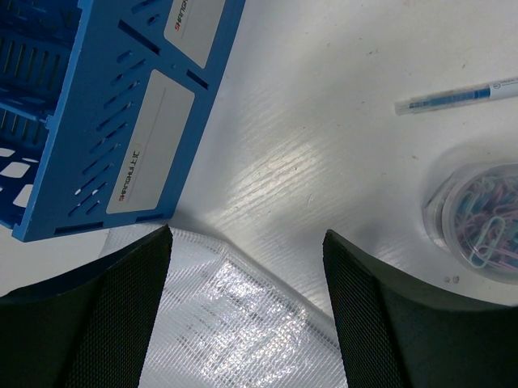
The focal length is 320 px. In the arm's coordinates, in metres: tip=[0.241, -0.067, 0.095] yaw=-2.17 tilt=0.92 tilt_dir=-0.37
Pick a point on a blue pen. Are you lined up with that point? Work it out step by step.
Blue pen: at (498, 89)
Where the gripper would land if lowered straight down: (284, 220)
Offset right in the picture ≈ 0.135 m
Offset up in the picture ≈ 0.086 m
Picture right, in the arm's axes = (cos(yaw), sin(yaw)) = (cos(-2.17), sin(-2.17)) = (-0.564, -0.826)
Picture up, in the arm's axes = (-sin(yaw), cos(yaw)) = (0.826, -0.564)
Move = offset right * picture right + offset up * picture up = 0.135 * (-0.564, -0.826) + 0.086 * (0.826, -0.564) = (-0.005, -0.160) m
Goal = tip + move = (0.241, -0.067) + (-0.005, -0.160) = (0.236, -0.227) m
Length of the move = sqrt((-0.005)^2 + (-0.160)^2) = 0.160 m
Lined up (within 0.02 m)? 0.160 >= 0.02, so no
